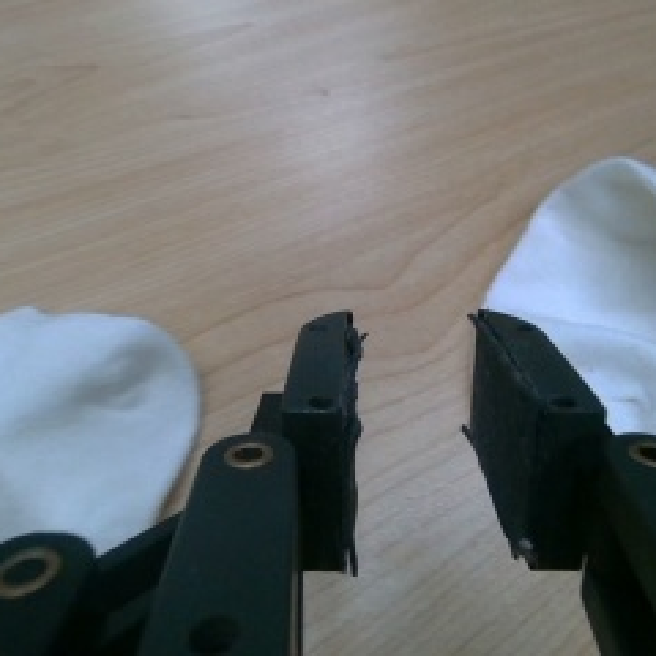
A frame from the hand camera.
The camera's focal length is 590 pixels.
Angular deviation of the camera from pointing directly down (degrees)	36
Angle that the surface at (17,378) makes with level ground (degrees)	8
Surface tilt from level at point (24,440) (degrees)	25
